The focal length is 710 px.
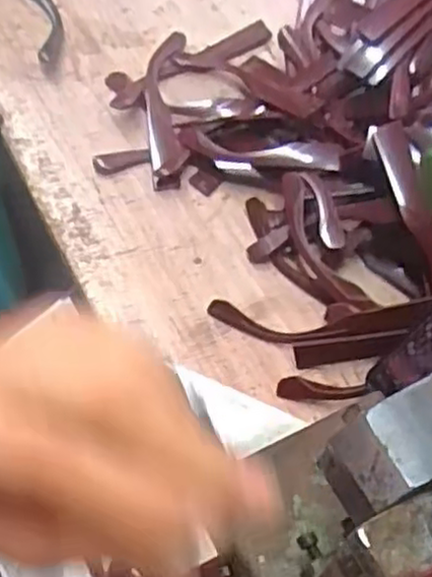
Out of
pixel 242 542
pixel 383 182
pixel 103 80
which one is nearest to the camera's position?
pixel 242 542

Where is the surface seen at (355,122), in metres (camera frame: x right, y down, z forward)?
(0.100, -0.111, 0.534)

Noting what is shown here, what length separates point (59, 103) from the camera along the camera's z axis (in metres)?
0.627

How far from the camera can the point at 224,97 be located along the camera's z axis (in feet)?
2.045

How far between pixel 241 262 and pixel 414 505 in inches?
12.51

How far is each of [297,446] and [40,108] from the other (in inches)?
14.44

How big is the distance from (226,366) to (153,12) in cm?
35.5

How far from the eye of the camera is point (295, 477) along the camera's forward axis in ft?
1.268

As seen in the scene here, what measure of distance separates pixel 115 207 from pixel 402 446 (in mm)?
375

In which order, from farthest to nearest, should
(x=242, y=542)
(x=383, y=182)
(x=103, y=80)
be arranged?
(x=103, y=80) > (x=383, y=182) > (x=242, y=542)

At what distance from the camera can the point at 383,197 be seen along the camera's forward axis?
510mm

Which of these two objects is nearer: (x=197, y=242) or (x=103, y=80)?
(x=197, y=242)

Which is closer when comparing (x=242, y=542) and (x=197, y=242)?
(x=242, y=542)

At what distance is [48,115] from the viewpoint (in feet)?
2.018

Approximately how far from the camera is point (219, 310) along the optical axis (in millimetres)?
505

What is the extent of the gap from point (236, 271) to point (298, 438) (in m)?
0.159

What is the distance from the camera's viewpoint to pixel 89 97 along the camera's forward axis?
2.068ft

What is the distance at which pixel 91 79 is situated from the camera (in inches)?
25.33

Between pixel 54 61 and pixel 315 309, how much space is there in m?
0.312

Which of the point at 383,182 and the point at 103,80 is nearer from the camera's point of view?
the point at 383,182

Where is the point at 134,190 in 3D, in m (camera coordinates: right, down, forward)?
(-0.060, -0.068, 0.570)

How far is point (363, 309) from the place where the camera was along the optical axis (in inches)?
18.79

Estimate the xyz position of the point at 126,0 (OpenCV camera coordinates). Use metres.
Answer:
(-0.076, -0.242, 0.700)
